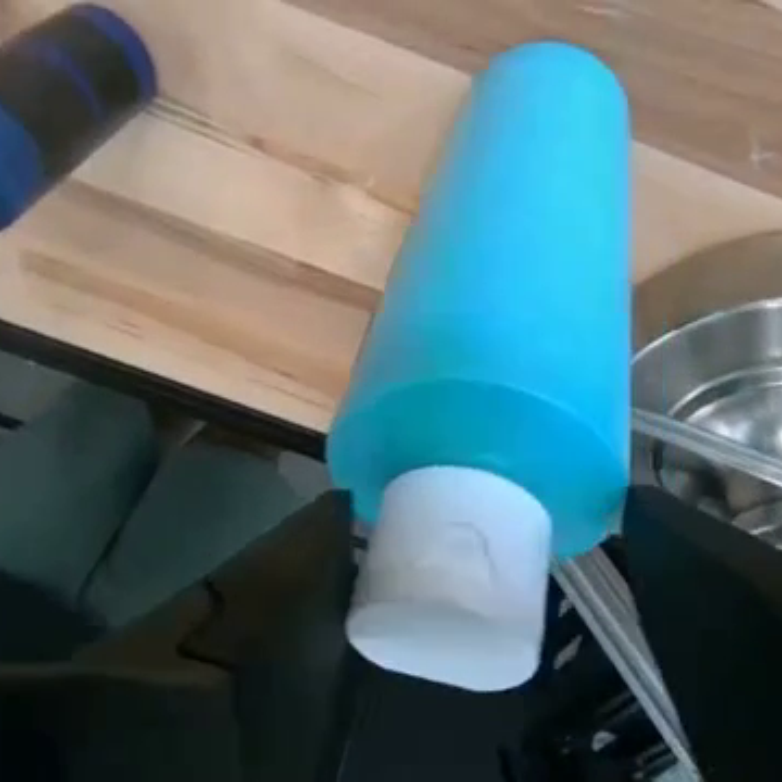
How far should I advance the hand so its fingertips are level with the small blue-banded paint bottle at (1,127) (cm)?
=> 7.9 centimeters
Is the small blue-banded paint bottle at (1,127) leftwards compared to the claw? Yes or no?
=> yes
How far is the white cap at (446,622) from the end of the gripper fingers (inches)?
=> 1.1 inches
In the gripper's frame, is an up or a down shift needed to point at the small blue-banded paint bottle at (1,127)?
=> up
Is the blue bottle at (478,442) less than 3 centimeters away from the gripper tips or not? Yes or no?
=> yes
